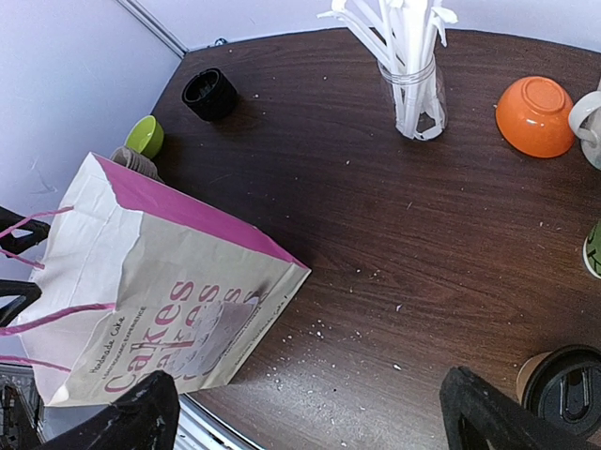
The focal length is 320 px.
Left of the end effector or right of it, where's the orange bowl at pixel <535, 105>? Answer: Right
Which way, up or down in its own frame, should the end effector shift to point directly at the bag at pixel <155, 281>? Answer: Down
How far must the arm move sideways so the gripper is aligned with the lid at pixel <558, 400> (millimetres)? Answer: Right: 191 mm
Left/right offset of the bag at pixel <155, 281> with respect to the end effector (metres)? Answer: Left: 0.107 m
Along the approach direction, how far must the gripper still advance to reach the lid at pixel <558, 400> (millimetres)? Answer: 32 mm
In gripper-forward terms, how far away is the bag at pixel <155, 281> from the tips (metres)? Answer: 0.109 m
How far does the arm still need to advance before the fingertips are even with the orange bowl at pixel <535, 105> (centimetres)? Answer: 25.4 cm
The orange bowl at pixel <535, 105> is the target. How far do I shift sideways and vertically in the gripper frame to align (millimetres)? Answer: Right: 266 mm / up: 99 mm
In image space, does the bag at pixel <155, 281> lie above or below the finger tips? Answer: Above
